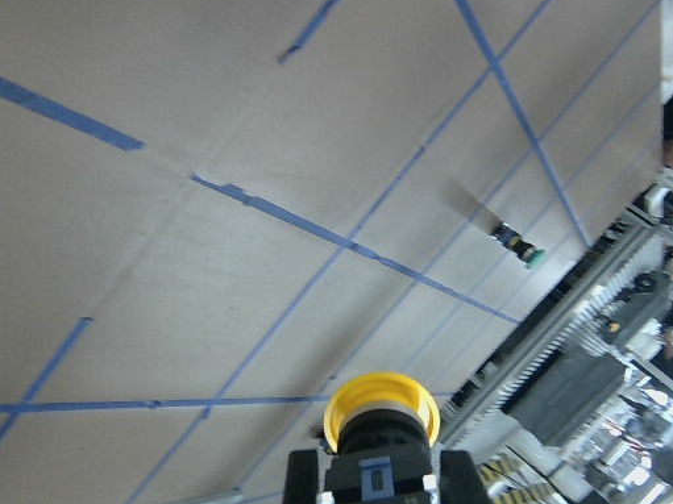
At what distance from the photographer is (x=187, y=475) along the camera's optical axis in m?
0.878

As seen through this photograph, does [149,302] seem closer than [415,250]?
Yes

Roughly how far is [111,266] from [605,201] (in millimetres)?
1157

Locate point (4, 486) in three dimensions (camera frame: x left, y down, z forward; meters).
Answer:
(0.325, 0.230, 0.589)

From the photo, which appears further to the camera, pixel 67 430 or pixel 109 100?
pixel 67 430

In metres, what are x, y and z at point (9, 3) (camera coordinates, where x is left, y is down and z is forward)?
(0.171, -0.131, 0.321)

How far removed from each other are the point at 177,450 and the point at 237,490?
10.60 inches

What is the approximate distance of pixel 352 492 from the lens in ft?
0.439

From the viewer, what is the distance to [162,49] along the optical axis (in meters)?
0.411

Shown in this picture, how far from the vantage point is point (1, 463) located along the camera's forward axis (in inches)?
22.27

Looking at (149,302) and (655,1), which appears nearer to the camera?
(149,302)

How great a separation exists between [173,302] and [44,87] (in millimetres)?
289

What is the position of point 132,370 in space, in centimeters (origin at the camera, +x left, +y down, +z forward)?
(21.4, 12.4, 63.5)

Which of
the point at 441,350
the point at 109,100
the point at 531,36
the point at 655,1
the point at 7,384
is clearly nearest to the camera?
the point at 109,100

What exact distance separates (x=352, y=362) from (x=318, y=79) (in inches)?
22.47

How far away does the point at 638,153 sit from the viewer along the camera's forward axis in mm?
1312

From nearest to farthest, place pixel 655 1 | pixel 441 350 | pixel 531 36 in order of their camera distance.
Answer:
pixel 531 36, pixel 655 1, pixel 441 350

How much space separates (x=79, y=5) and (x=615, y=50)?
2.685 feet

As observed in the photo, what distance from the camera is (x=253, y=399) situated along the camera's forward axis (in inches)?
33.99

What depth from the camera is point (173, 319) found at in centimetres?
63.2

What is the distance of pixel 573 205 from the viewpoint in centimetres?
125.4

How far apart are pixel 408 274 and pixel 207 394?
358mm

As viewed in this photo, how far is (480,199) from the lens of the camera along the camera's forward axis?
0.935 m
